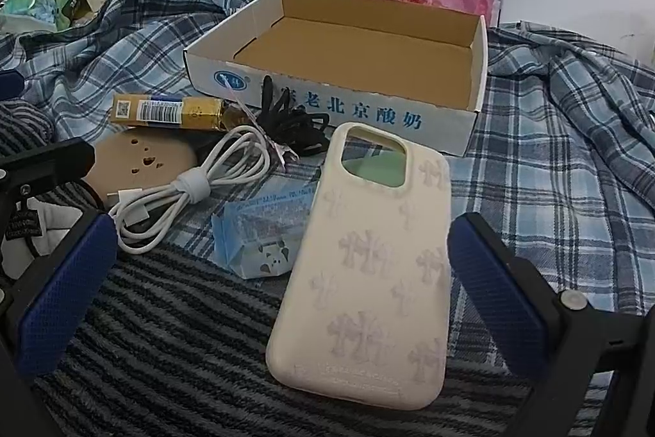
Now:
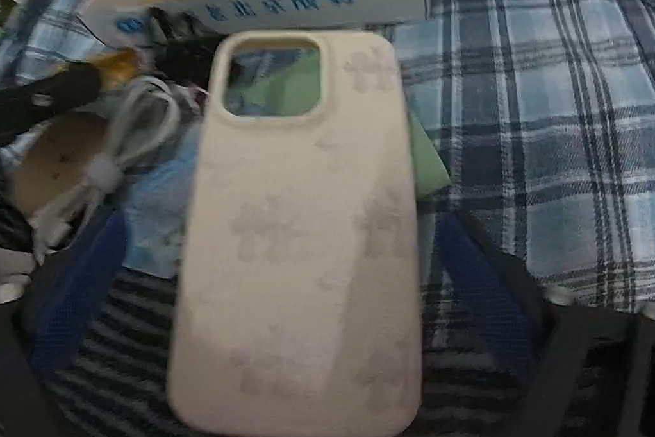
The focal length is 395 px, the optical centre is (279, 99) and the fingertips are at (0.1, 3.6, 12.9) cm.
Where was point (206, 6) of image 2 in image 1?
[309, 93]
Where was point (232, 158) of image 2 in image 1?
[344, 200]
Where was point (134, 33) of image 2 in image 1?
[232, 89]
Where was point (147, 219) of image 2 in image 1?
[252, 228]
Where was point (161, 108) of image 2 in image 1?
[254, 155]
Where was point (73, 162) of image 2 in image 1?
[157, 166]
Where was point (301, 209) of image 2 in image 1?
[385, 245]
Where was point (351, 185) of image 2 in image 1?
[416, 239]
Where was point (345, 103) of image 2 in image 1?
[417, 189]
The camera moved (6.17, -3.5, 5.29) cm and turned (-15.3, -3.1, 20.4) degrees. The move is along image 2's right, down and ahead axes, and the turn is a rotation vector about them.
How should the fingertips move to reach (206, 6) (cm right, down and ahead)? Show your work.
Same point in image 1: (309, 93)
Lens distortion: small
Without the rotation = (309, 93) rotated by (15.3, 3.1, -20.4) degrees = (309, -28)
Parallax in x = 309 - 206 = 103 px
Pixels from centre = 309 - 279 = 30 px
Depth = (focal length * move right - pixels from centre * move ahead) / parallax = (395 * 6.17 - 30 * 5.29) / 103 = (2437.15 - 158.7) / 103 = 2278.45 / 103 = 22.1 cm
Right of the camera ≈ -4.2 cm
Down from the camera ≈ -5.3 cm
Offset = (right, down, depth) - fingertips = (-4.2, -5.3, 22.1) - (0.1, 3.6, 12.9) = (-4.3, -8.9, 9.2) cm
If I closed now, would that point be between the fingertips? no
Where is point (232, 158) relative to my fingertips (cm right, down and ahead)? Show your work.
Same point in image 1: (344, 200)
Lens distortion: small
Without the rotation = (344, 200) rotated by (15.3, 3.1, -20.4) degrees = (376, 63)
Parallax in x = 376 - 232 = 144 px
Pixels from centre = 376 - 279 = 97 px
Depth = (focal length * move right - pixels from centre * move ahead) / parallax = (395 * 6.17 - 97 * 5.29) / 144 = (2437.15 - 513.13) / 144 = 1924.02 / 144 = 13.4 cm
Right of the camera = (x - centre x) * depth / focal length = (232 - 279) * 13.4 / 395 = -1.6 cm
Down from the camera = (y - centre y) * depth / focal length = (158 - 99) * 13.4 / 395 = 2.0 cm
Offset = (right, down, depth) - fingertips = (-1.6, 2.0, 13.4) - (0.1, 3.6, 12.9) = (-1.7, -1.6, 0.5) cm
If I closed now, would that point be between the fingertips? maybe
